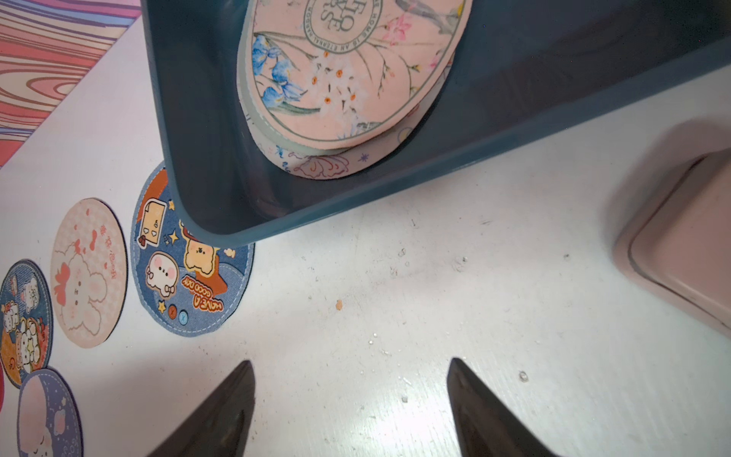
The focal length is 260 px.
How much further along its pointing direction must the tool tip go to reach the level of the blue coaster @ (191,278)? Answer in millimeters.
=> Around 147 millimeters
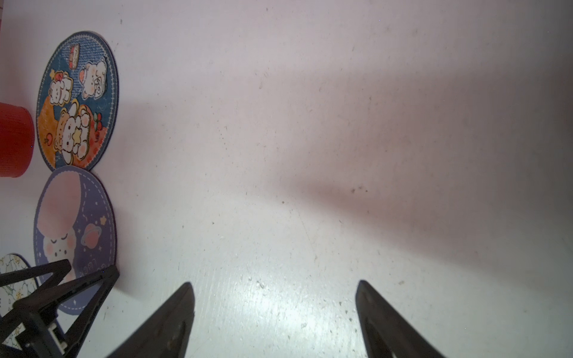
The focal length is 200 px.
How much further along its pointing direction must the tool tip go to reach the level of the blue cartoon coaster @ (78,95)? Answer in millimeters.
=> Around 222 millimeters
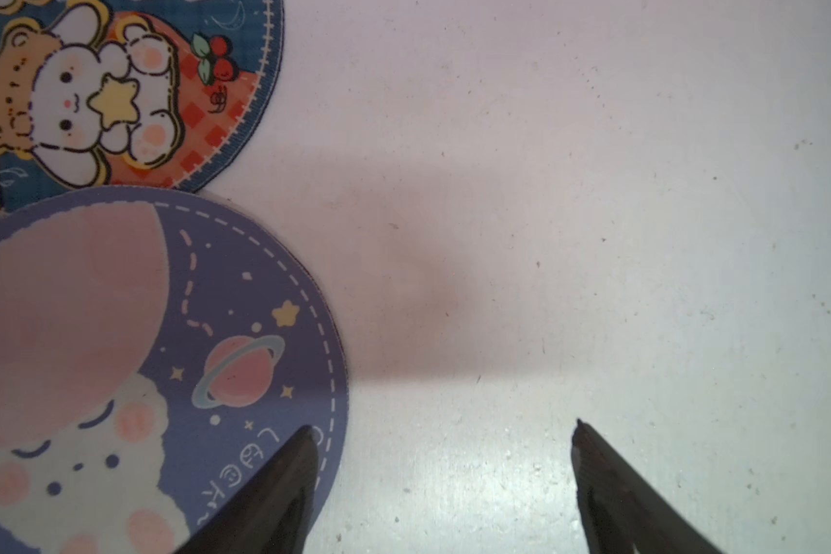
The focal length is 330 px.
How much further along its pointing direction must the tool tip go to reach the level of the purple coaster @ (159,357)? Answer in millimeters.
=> Around 45 millimeters
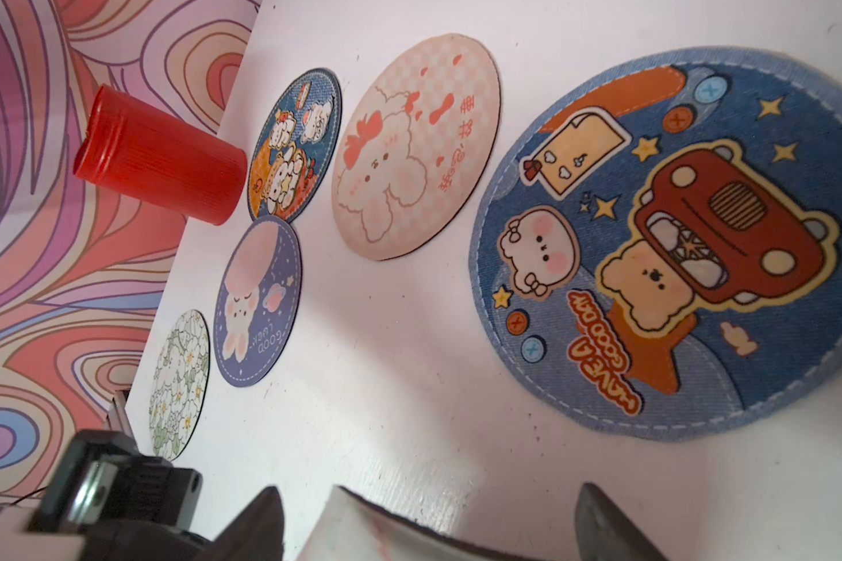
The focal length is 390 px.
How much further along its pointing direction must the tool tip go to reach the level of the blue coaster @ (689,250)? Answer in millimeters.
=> Around 106 millimeters
